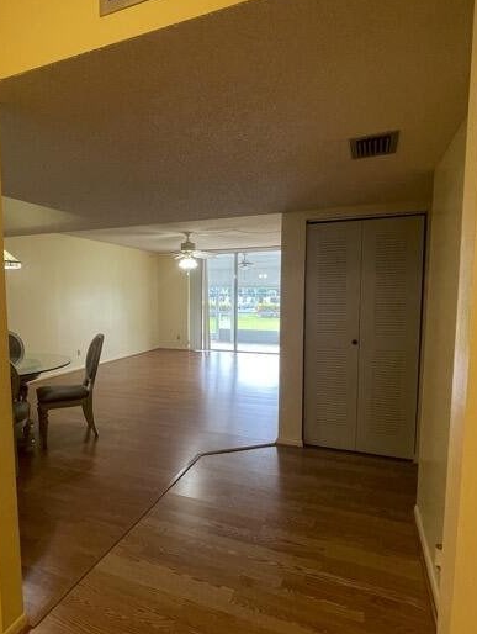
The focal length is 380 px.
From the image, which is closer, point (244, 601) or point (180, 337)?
point (244, 601)

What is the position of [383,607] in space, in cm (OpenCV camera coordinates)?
(65, 133, 176)

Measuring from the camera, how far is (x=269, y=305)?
9.02 metres

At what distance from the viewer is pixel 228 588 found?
1.78 metres

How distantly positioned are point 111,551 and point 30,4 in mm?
2410

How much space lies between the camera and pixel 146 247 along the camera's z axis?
7.92 metres

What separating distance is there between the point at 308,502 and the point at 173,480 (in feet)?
3.30

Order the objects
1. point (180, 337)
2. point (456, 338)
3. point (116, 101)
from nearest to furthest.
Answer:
point (456, 338)
point (116, 101)
point (180, 337)

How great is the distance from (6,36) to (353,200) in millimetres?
2564

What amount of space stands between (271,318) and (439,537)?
7.24 metres

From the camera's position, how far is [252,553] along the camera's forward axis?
2057 mm

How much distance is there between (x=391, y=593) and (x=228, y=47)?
234 cm

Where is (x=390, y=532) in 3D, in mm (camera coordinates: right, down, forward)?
(891, 1307, 2360)

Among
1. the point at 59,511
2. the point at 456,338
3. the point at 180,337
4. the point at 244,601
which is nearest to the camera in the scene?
the point at 456,338

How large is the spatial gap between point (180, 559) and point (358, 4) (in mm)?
2361

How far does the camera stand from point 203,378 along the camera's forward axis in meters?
6.33

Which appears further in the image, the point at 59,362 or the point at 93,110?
the point at 59,362

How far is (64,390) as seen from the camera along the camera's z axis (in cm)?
351

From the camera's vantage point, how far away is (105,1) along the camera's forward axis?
1.04 m

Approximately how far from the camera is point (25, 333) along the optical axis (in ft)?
17.6

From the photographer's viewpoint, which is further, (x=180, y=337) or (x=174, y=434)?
(x=180, y=337)

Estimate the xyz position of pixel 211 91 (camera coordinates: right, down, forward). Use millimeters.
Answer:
(-109, -788, 1372)

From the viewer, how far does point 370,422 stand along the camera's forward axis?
345 cm
